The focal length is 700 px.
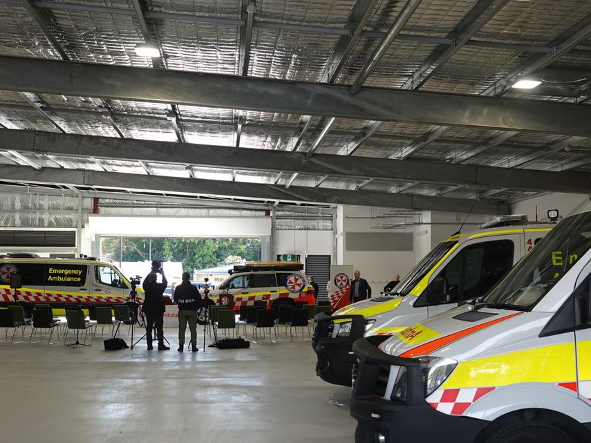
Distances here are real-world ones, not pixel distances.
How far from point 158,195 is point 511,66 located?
1957cm

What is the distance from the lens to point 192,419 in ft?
23.5

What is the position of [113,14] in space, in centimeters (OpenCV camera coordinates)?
(-222, -252, 843)

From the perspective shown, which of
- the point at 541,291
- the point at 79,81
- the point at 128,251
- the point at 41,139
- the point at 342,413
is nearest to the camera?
the point at 541,291

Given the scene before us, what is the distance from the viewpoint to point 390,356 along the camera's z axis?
4371 millimetres

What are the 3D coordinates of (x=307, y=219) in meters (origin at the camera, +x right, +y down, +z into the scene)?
(0.52, -0.09, 29.39)

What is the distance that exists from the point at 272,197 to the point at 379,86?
11.4m

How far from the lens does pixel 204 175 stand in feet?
70.2

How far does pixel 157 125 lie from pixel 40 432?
8.67 metres

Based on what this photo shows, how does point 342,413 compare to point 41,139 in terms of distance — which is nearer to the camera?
point 342,413

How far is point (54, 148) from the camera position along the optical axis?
1499 cm

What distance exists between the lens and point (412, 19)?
8.33m

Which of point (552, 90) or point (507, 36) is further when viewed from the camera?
point (552, 90)

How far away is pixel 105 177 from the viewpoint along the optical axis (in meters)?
20.6

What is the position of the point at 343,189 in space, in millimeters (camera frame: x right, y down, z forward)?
(1560, -1051, 22686)

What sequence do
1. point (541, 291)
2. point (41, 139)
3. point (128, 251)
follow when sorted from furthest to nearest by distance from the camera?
1. point (128, 251)
2. point (41, 139)
3. point (541, 291)

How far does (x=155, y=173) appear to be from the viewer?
70.1ft

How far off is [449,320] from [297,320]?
10.7m

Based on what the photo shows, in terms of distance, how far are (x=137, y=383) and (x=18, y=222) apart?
18463 millimetres

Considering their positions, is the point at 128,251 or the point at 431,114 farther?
the point at 128,251

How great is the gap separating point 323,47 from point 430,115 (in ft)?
7.45

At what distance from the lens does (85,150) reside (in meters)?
15.2

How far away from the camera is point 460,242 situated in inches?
312
